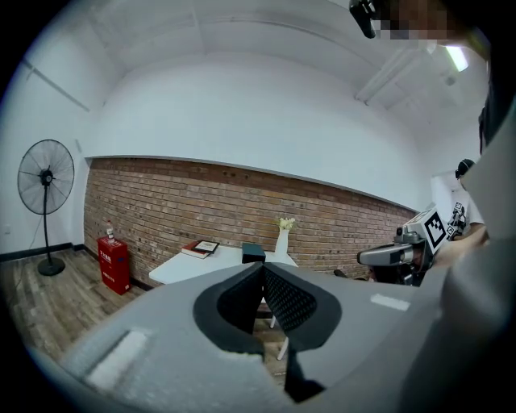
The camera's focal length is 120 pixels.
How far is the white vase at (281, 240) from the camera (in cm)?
97.9
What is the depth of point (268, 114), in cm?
94.5
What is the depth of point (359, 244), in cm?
114.2
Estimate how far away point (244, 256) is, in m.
0.744
